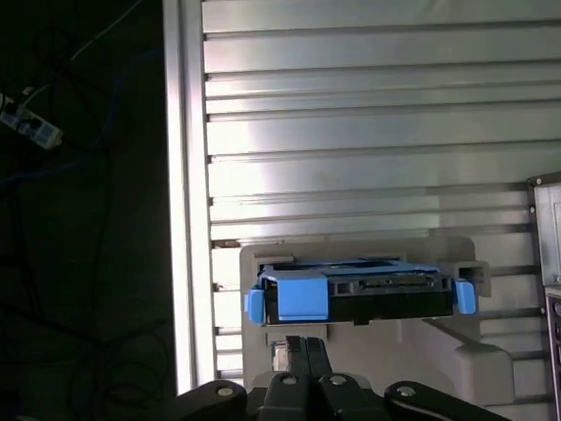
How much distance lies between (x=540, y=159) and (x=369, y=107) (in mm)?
173

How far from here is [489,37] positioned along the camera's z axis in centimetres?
37.5

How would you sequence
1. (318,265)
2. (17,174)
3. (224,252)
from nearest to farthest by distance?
(318,265) → (224,252) → (17,174)

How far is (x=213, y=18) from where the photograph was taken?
370 millimetres

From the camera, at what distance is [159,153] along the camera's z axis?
1.174m

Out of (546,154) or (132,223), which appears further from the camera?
(132,223)

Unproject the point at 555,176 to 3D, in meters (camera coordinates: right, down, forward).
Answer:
(0.236, -0.029, 0.329)

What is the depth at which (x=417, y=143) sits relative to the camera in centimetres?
36.8

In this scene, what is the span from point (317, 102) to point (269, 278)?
211 millimetres

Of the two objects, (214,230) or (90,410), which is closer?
(214,230)

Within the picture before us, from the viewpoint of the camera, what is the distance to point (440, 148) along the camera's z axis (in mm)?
369

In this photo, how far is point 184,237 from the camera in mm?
359

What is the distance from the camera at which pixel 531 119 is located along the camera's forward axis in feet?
1.220

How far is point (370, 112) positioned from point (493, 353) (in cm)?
23.4

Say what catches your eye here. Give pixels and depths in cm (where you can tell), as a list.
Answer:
- grey holder (456, 261)
- disk (358, 294): 20.6 cm
- ribbed metal table (358, 113): 36.9 cm

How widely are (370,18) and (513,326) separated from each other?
0.323 metres

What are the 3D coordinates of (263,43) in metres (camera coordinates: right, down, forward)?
(-0.017, -0.160, 0.370)

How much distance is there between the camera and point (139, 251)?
116.1 cm
